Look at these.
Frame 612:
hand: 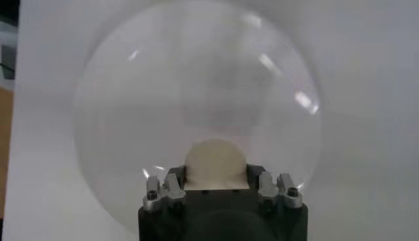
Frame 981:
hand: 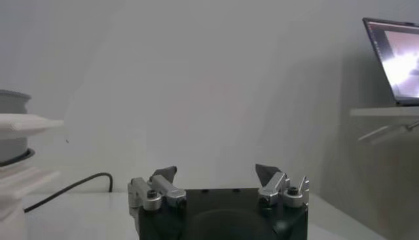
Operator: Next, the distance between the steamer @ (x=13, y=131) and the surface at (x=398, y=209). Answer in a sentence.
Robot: I'd say 92.0 cm.
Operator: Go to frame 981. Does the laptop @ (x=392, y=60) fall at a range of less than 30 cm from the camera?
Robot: no
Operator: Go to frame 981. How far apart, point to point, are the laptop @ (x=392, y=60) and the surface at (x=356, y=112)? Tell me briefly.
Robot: Estimated: 16.4 cm.
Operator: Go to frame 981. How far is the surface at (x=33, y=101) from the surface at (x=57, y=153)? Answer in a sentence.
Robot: I get 13.5 cm.
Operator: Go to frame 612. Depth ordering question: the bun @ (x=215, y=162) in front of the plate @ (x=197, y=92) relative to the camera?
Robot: yes
